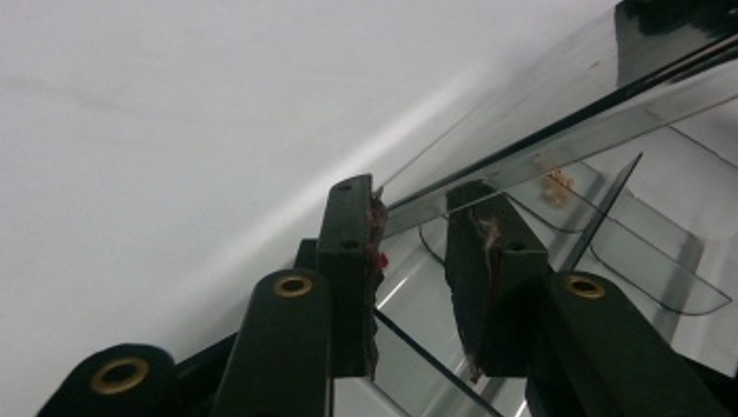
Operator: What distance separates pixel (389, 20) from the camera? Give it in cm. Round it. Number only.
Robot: 31
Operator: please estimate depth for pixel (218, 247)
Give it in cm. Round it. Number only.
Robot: 18
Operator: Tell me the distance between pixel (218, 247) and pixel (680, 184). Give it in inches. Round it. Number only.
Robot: 9
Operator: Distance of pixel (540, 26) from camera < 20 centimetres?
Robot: No.
